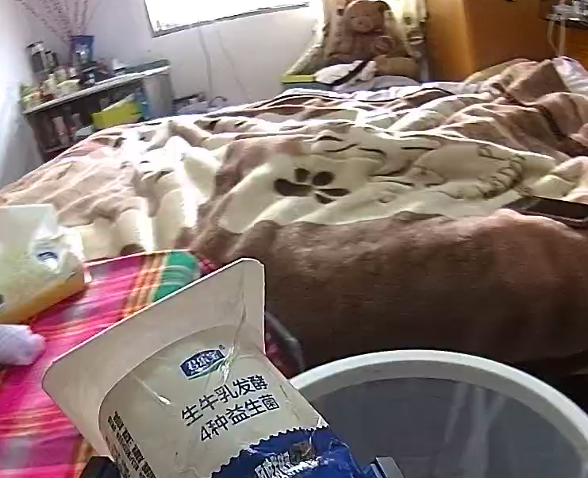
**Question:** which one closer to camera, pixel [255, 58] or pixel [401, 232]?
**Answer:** pixel [401, 232]

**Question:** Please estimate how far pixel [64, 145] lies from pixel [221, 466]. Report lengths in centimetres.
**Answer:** 272

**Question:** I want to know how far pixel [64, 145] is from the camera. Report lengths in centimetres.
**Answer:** 245

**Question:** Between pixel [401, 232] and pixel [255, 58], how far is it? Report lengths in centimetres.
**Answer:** 229

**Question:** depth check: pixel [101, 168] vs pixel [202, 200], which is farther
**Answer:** pixel [101, 168]

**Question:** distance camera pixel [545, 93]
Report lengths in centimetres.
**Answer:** 125

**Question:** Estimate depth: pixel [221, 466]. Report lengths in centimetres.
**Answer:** 9

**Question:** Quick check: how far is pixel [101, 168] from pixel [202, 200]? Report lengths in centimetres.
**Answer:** 49

